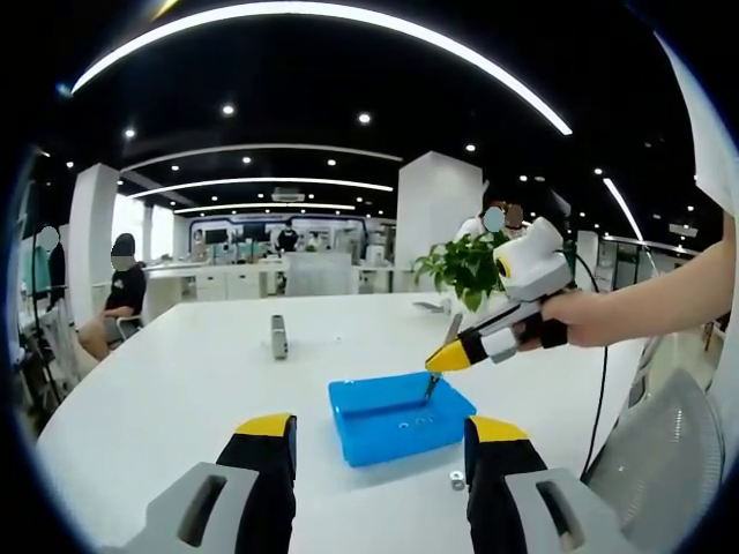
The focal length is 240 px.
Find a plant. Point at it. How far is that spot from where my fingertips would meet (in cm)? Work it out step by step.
Where the fingertips would meet: pixel (390, 413), depth ≈ 11.6 cm
Plant: pixel (463, 264), depth ≈ 72.2 cm
Ahead = object depth - fingertip depth = 72.2 - 11.6 = 60.6 cm
Right of the fingertips ≈ 24.4 cm
Down from the fingertips ≈ -16.4 cm
Straight-line distance = sqrt(ahead^2 + right^2 + down^2) = sqrt(60.6^2 + 24.4^2 + (-16.4)^2) = 67.4 cm
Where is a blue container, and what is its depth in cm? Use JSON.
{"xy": [386, 424], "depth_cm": 31.2}
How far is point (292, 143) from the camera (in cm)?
290.8
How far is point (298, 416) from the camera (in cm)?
31.4
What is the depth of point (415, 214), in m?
3.244
